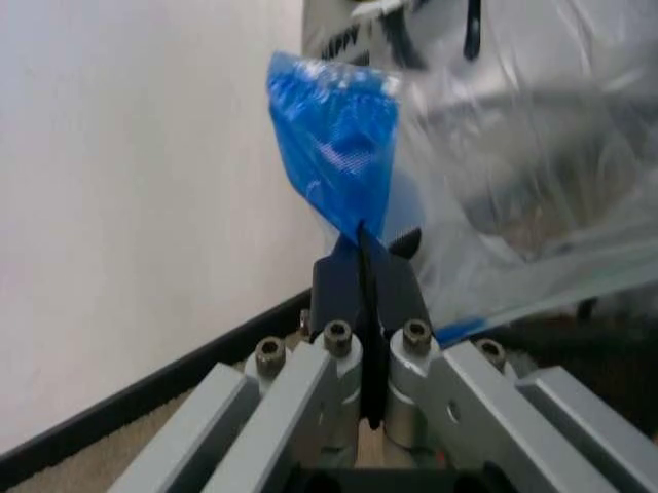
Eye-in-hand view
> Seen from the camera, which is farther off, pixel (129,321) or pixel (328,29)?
Pixel (129,321)
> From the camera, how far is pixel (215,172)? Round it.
45 cm
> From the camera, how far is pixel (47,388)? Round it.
49 cm
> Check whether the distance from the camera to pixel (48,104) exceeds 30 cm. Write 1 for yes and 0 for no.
1
